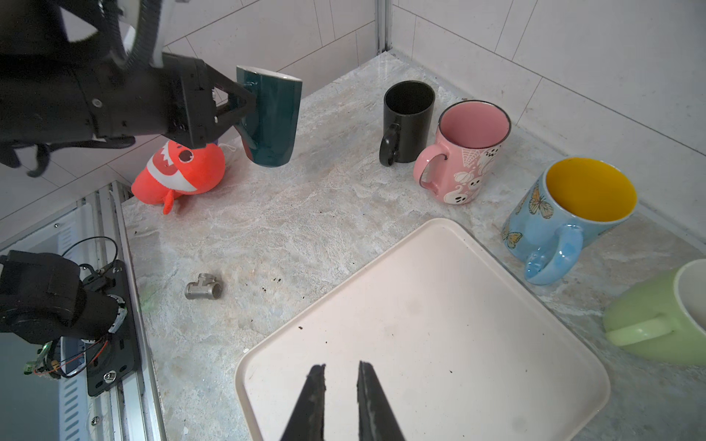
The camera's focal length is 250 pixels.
Prompt: If the robot picked up the black mug near (410, 97) and carried it over to the blue butterfly mug near (582, 198), would it move up or down in the image?
Response: Down.

Prompt: In this image, would the pink mug near (474, 126) be right or left of the blue butterfly mug near (582, 198)?
Response: Left.

Prompt: From the camera's view, to reach the blue butterfly mug near (582, 198), which way must the black mug near (410, 97) travel horizontally?
Response: Right.

